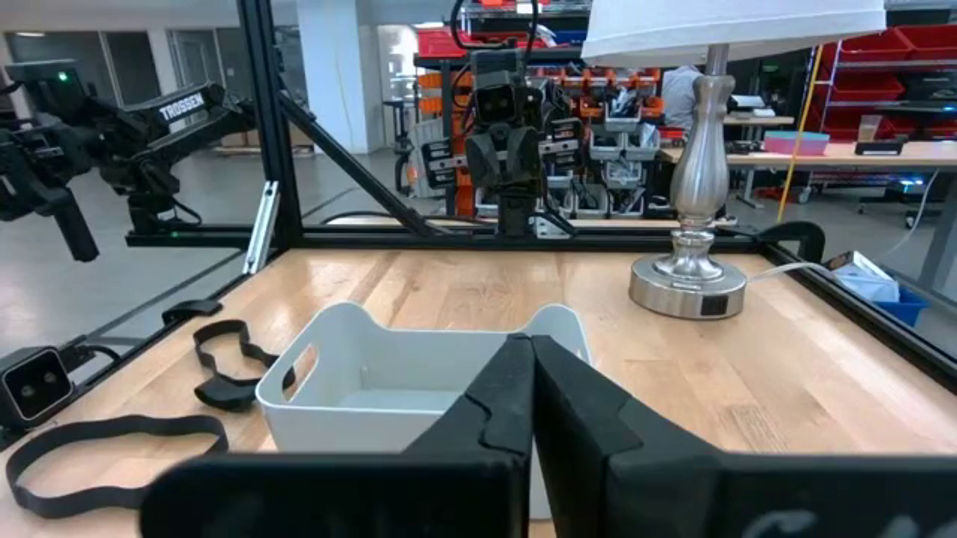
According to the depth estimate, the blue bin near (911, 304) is 188.5cm from the camera.
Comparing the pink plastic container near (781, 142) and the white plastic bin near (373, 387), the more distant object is the pink plastic container.
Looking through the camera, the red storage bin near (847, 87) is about 356.6cm away.
